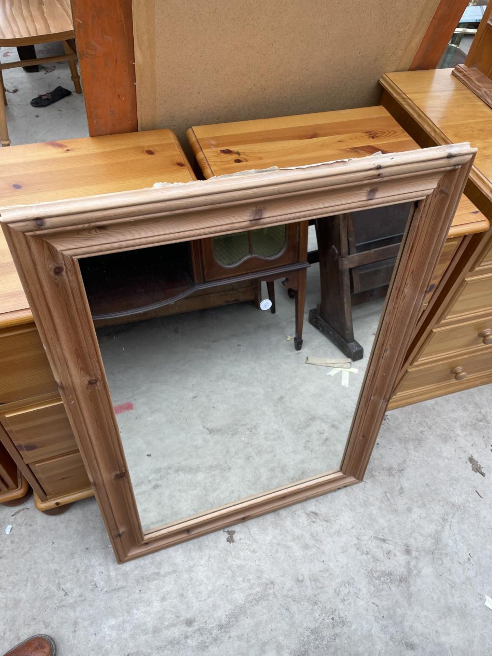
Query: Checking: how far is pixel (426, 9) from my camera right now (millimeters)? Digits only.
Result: 1723
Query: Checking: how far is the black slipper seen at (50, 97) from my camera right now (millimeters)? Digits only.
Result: 3384
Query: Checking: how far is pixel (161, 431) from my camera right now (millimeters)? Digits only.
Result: 1769
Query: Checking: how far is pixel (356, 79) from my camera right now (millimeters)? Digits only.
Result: 1850
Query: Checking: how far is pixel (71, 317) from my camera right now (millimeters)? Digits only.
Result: 1268
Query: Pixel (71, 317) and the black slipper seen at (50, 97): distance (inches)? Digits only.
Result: 98.7
